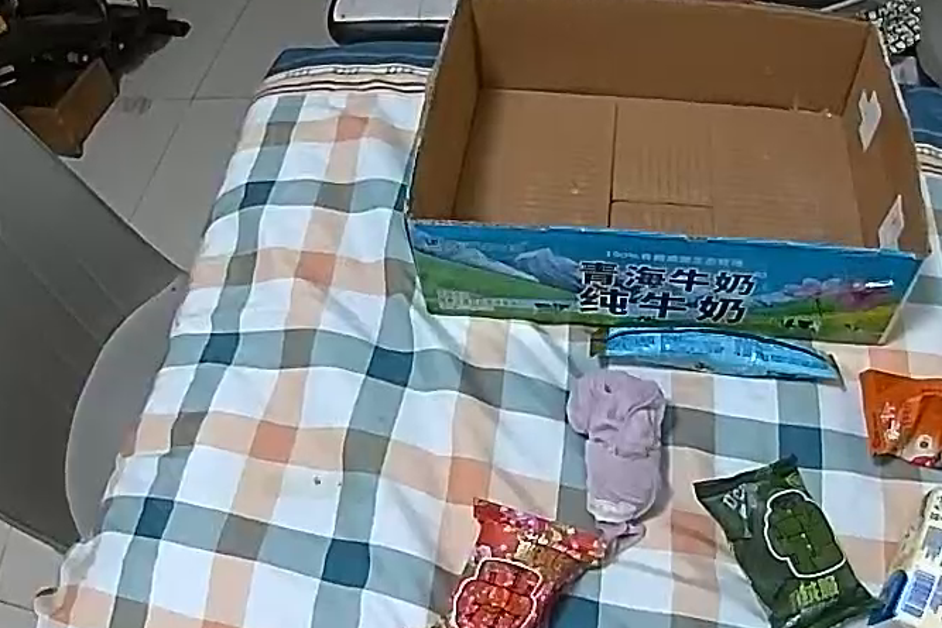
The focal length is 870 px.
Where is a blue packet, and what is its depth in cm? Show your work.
Location: (720, 352)
Edges: (597, 341), (835, 364)
Apparent span = √((835 - 597)² + (364 - 341)²) = 239 px
True span ≈ 16.5 cm
Depth = focal length × true span / apparent span = 870 × 16.5 / 239 = 60.1 cm
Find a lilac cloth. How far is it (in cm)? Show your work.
Location: (622, 443)
Edges: (612, 541), (619, 370)
Apparent span = √((619 - 612)² + (541 - 370)²) = 171 px
True span ≈ 10.6 cm
Depth = focal length × true span / apparent span = 870 × 10.6 / 171 = 53.9 cm
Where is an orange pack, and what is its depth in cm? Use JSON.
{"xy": [921, 418], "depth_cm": 53.7}
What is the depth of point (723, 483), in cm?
51.8
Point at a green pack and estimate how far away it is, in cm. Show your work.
Location: (784, 552)
Edges: (741, 571), (830, 525)
Apparent span = √((830 - 741)² + (571 - 525)²) = 100 px
True span ≈ 6.0 cm
Depth = focal length × true span / apparent span = 870 × 6.0 / 100 = 52.2 cm
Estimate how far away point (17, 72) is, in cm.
164.9
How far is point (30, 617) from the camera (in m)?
1.26
